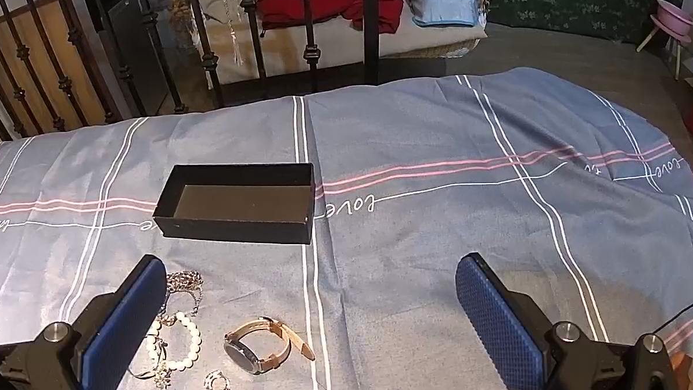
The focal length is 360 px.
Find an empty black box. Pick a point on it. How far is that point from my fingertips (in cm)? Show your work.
Where the fingertips would meet: at (311, 251), depth ≈ 12.9 cm
Empty black box: at (237, 205), depth ≈ 46.9 cm
Forward = object depth − fingertip depth = 46.9 − 12.9 = 34.0 cm
Right of the fingertips ≈ -9.6 cm
Down from the fingertips ≈ 3.3 cm
Total distance = √(forward² + right² + down²) = √(34.0² + (-9.6)² + 3.3²) = 35.5 cm
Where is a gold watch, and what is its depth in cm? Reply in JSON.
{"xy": [263, 344], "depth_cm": 32.2}
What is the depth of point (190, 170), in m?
0.488
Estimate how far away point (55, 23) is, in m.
0.680
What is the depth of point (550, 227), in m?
0.364
